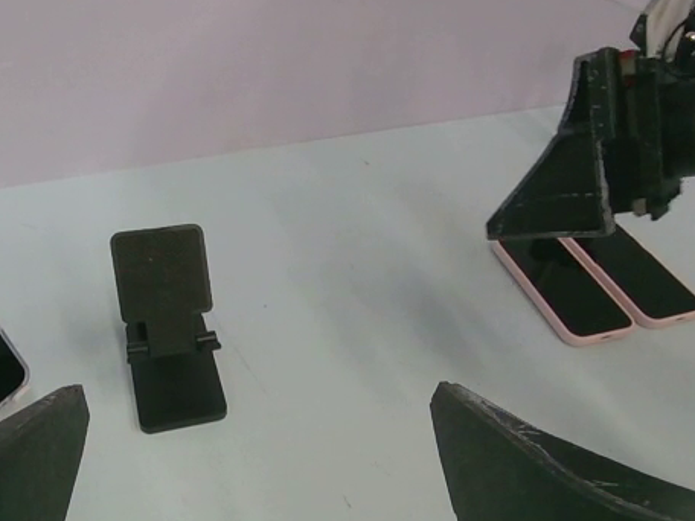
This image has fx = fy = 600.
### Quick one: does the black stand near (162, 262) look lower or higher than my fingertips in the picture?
Higher

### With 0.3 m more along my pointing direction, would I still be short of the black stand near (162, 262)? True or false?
False

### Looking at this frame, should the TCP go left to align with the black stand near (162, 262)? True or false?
True

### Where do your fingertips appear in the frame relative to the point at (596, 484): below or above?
Above

